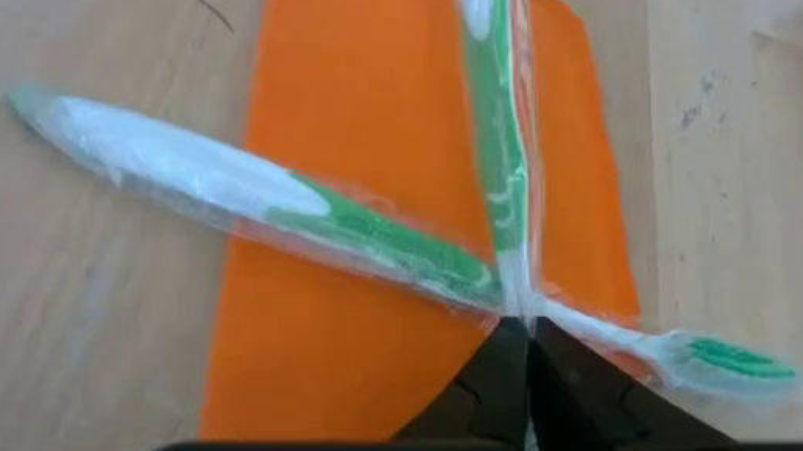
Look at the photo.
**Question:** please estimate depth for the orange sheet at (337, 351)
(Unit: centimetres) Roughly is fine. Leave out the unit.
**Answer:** 11

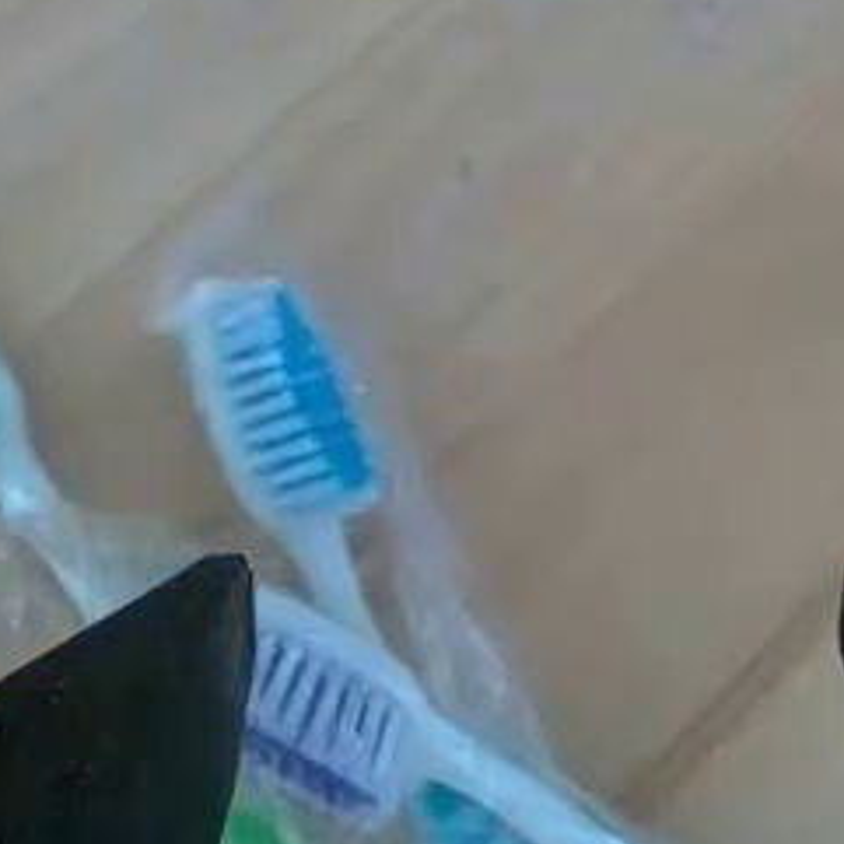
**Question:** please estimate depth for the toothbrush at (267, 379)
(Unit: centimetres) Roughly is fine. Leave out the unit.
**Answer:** 13

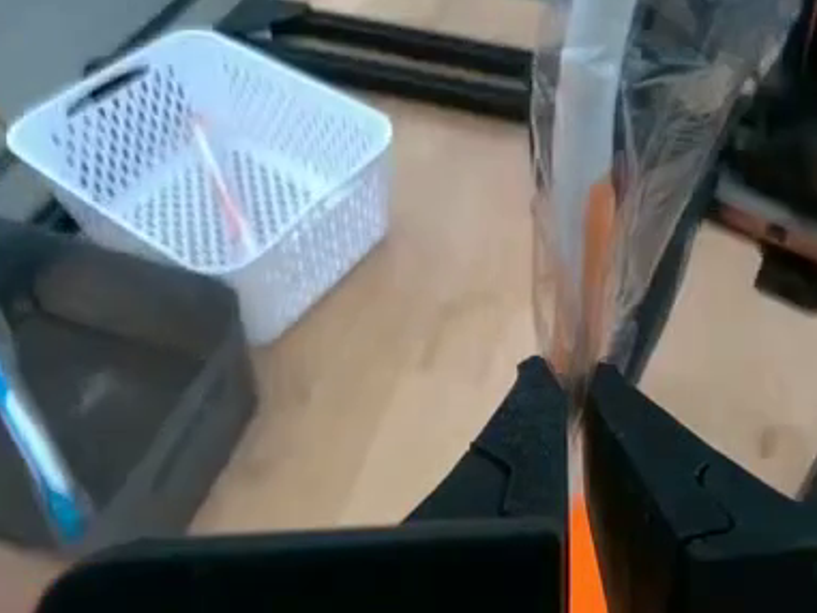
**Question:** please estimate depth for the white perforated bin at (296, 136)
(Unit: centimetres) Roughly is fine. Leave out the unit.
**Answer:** 49

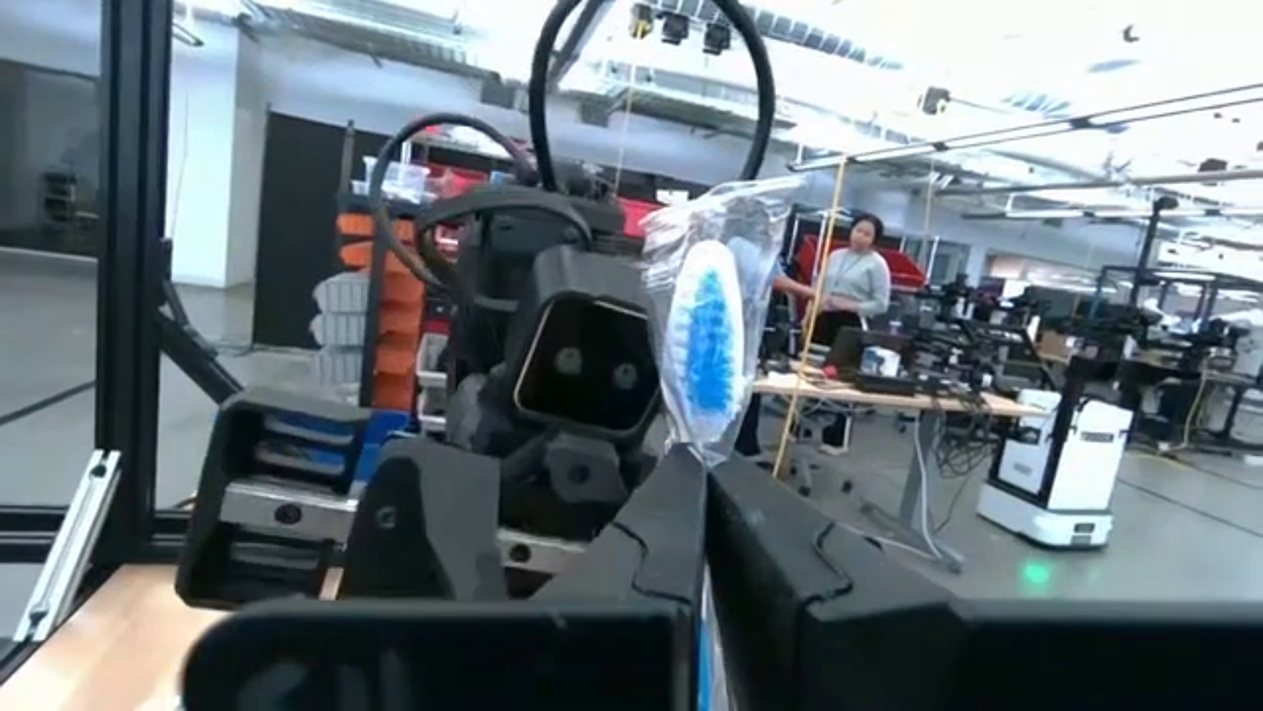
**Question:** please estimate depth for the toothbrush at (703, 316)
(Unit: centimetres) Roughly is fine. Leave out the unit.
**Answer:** 10

